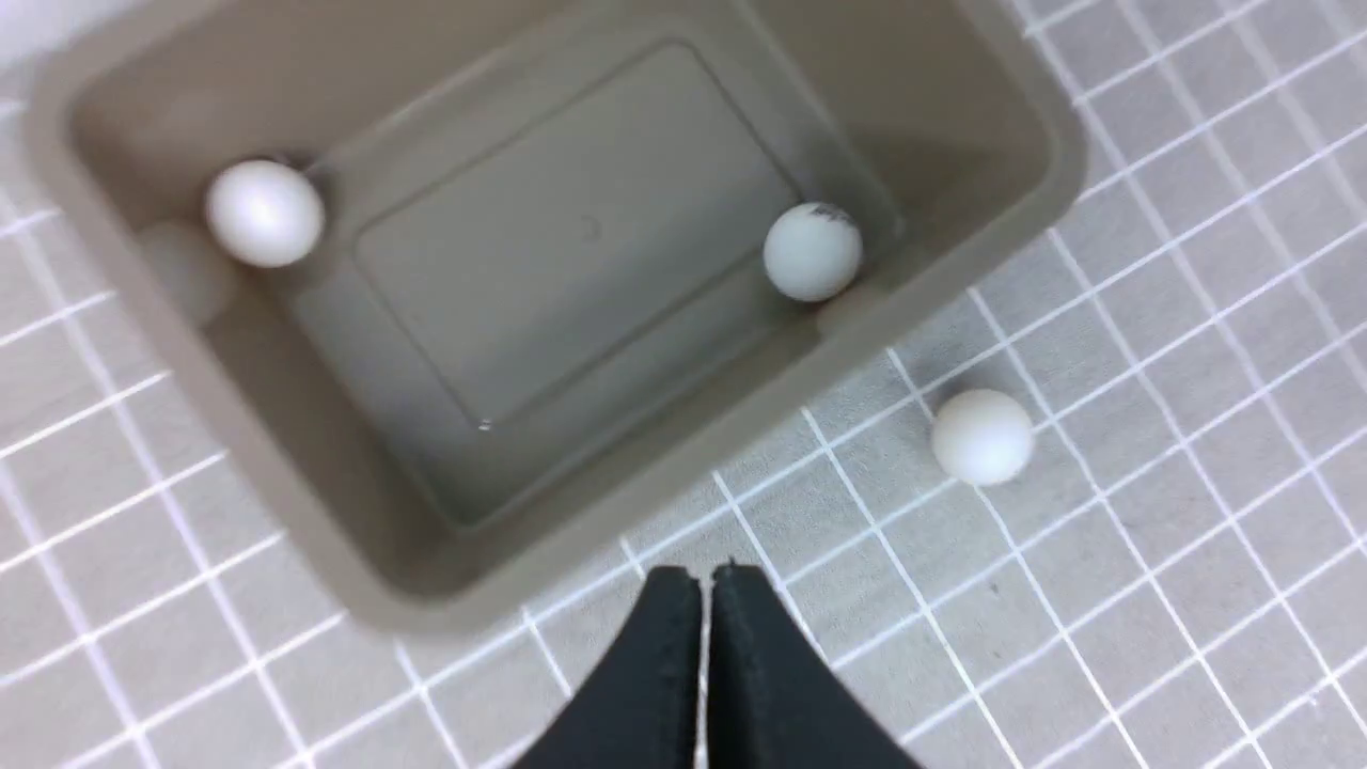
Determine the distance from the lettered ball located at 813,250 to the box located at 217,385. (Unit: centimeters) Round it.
Around 23 centimeters.
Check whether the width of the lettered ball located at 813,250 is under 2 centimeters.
no
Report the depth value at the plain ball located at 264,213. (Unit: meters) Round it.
Its depth is about 0.36 meters.
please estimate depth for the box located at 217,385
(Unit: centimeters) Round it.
Around 29 centimeters.
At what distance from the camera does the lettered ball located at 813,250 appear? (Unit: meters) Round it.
Estimated at 0.40 meters.
